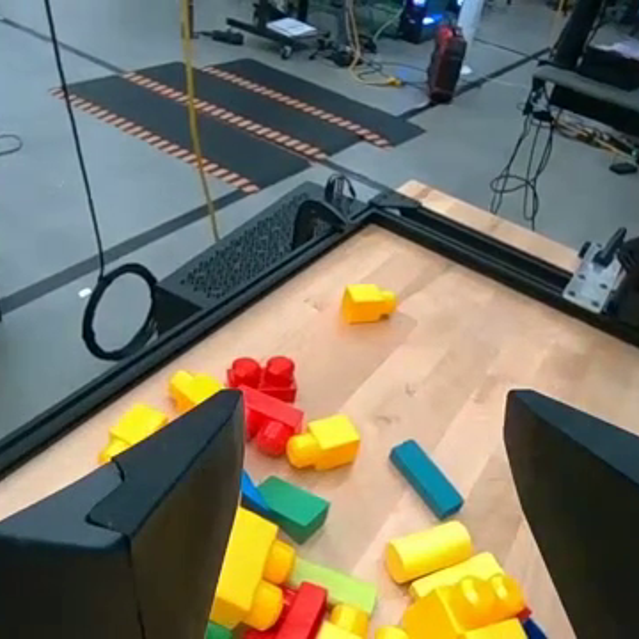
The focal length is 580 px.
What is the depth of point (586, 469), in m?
0.078
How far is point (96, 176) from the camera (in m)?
2.406
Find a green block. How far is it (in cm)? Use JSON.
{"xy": [300, 508], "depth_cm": 44.1}
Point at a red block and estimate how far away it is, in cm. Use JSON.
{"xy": [307, 602], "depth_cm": 37.1}
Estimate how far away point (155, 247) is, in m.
2.082
